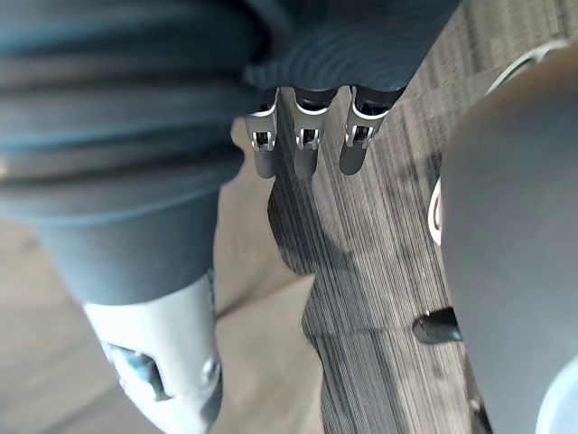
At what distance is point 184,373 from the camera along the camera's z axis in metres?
0.09

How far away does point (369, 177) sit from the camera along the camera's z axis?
63.1 cm

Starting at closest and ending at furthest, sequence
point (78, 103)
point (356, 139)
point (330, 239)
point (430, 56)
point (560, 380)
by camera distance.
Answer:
point (78, 103) < point (560, 380) < point (356, 139) < point (430, 56) < point (330, 239)

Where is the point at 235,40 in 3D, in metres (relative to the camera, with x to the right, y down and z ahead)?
(-0.008, -0.034, 0.050)

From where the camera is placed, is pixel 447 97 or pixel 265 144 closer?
pixel 265 144

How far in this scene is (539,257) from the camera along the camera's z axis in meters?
0.10

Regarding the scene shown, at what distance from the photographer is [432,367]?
686mm

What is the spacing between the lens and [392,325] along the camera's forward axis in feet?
2.29

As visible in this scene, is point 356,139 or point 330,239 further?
point 330,239

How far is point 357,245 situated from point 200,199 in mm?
657

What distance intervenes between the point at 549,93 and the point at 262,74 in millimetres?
113

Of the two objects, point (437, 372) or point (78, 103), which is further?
point (437, 372)

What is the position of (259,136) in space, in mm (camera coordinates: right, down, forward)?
(-11, -48, 142)

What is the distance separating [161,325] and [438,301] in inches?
27.94

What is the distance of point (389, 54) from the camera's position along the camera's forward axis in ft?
0.23

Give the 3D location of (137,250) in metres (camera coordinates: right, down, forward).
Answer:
(-0.031, 0.005, 0.059)

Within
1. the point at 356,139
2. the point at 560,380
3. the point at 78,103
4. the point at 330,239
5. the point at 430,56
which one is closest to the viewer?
the point at 78,103

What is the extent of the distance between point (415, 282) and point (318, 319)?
281mm

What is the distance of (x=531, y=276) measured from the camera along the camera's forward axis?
0.10m

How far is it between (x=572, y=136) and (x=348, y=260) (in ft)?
2.04

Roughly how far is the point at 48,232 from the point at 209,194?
34mm

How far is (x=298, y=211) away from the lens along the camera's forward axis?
28.40 inches

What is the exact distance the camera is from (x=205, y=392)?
0.09 meters
